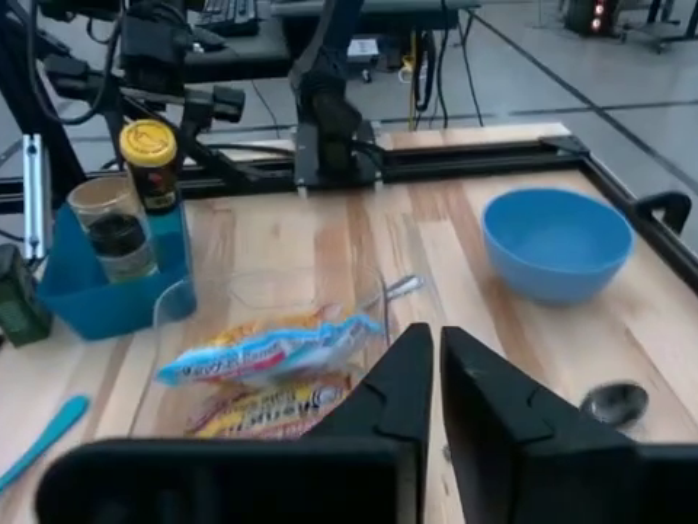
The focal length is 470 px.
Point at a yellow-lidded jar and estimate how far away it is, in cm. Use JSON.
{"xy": [149, 139], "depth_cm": 46.1}
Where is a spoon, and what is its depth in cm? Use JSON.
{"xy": [614, 402], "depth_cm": 37.6}
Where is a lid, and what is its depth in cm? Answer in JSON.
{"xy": [117, 230], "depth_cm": 41.7}
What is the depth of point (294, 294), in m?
0.51
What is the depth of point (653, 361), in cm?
43.1
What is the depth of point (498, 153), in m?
0.73
